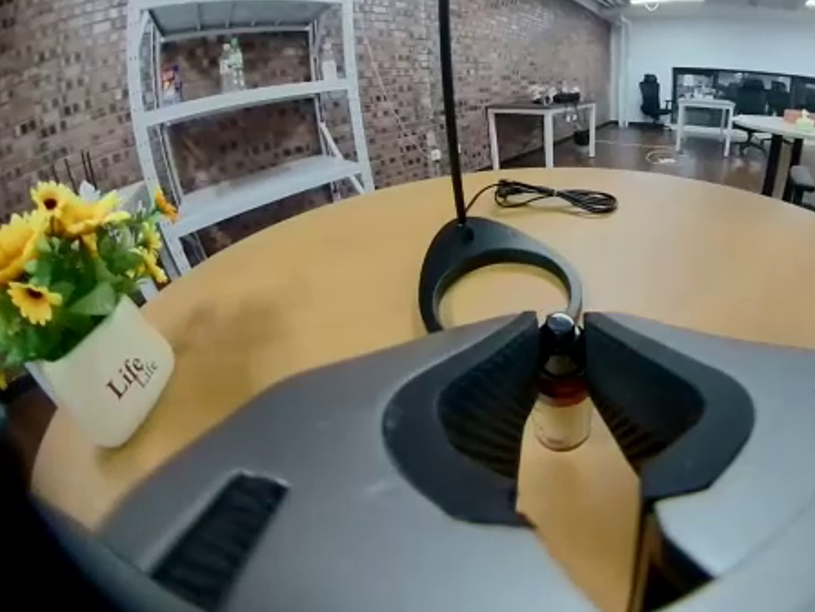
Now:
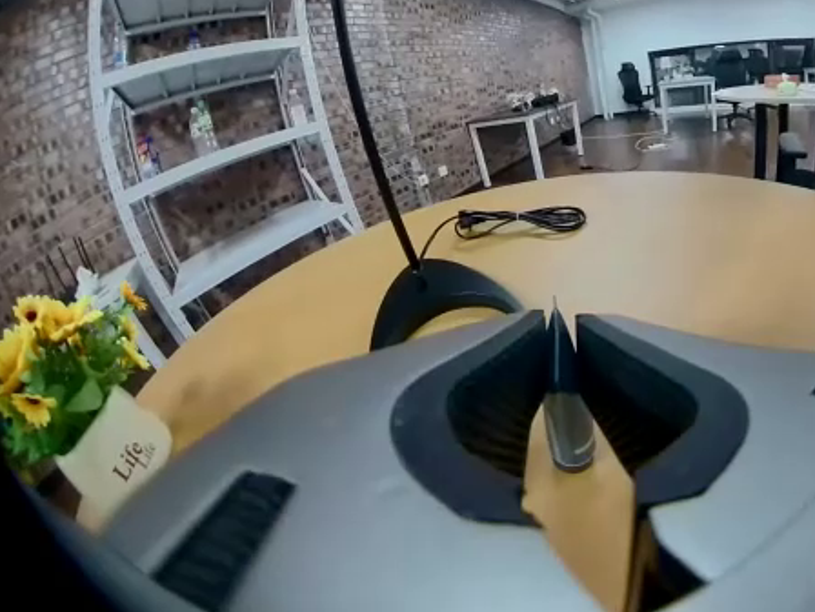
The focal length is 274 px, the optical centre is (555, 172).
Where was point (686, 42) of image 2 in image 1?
[712, 64]
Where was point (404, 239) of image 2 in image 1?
[458, 191]
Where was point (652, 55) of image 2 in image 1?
[676, 71]
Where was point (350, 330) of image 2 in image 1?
[391, 271]
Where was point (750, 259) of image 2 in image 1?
[760, 257]
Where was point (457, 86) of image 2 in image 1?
[483, 69]
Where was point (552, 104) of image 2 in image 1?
[572, 102]
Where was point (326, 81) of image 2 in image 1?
[359, 41]
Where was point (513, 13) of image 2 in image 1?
[548, 7]
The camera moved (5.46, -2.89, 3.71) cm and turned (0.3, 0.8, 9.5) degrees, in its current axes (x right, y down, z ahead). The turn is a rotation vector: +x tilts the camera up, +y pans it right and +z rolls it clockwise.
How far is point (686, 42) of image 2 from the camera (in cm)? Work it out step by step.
Same point in image 1: (712, 64)
Lens distortion: too large to triangulate
Depth ~ 450.6 cm
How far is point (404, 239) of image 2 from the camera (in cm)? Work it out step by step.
Same point in image 1: (458, 191)
Lens distortion: too large to triangulate
Depth ~ 28.2 cm
